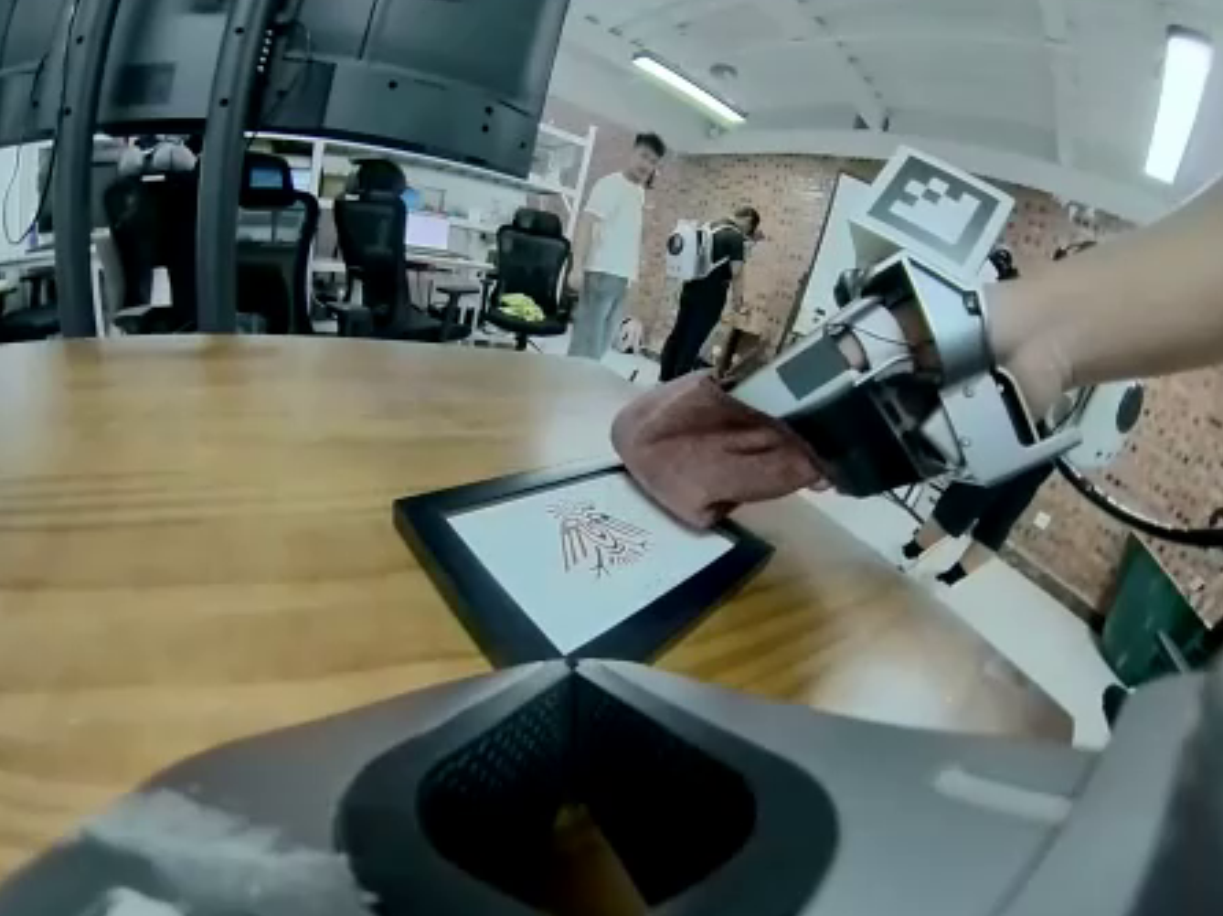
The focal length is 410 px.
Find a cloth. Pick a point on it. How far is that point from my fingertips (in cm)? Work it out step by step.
Where the fingertips would meet: pixel (580, 640), depth: about 11.0 cm
Cloth: pixel (695, 448), depth: about 20.0 cm
Ahead = object depth - fingertip depth = 20.0 - 11.0 = 9.0 cm
Right of the fingertips: about 6.3 cm
Down from the fingertips: about -5.5 cm
Distance = sqrt(ahead^2 + right^2 + down^2) = sqrt(9.0^2 + 6.3^2 + (-5.5)^2) = 12.3 cm
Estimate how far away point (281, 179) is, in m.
1.07
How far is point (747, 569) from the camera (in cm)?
18.2
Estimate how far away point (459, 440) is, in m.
0.26
